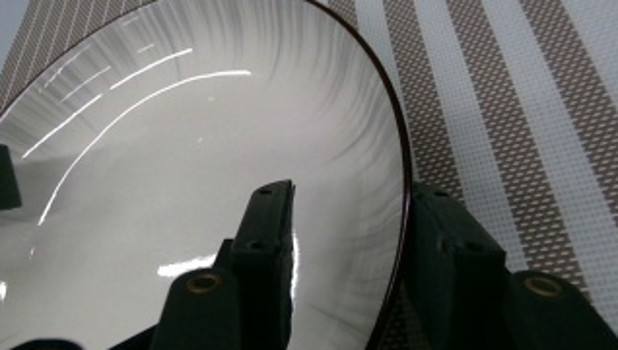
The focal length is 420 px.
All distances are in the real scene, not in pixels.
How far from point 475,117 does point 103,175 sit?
15.0 centimetres

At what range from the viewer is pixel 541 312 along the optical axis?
59mm

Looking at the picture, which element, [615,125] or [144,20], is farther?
[144,20]

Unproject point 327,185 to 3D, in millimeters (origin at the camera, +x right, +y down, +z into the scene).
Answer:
(5, 3, 118)

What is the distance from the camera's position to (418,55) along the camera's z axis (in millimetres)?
152

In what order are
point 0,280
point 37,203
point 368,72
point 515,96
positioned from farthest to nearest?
1. point 37,203
2. point 0,280
3. point 515,96
4. point 368,72

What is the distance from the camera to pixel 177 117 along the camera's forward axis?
17.6 cm

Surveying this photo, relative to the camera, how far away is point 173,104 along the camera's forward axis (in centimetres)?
17.9

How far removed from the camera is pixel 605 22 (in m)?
0.133

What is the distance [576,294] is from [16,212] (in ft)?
0.651

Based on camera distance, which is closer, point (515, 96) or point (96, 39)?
point (515, 96)

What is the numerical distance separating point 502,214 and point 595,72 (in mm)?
53

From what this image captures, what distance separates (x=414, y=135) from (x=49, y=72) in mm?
153

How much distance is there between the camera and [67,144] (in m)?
0.186

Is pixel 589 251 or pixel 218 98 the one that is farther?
pixel 218 98

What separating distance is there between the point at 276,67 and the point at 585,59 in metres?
0.098

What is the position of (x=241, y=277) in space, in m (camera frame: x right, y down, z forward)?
(-0.011, 0.017, 0.070)

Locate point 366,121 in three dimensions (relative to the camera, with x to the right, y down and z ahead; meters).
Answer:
(0.014, -0.013, 0.107)

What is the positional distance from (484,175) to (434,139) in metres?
0.020

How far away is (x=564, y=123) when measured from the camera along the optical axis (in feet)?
0.404

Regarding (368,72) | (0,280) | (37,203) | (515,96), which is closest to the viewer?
(368,72)

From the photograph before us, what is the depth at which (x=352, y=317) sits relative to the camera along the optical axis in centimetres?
9.4

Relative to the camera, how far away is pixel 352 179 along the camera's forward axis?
0.110 m
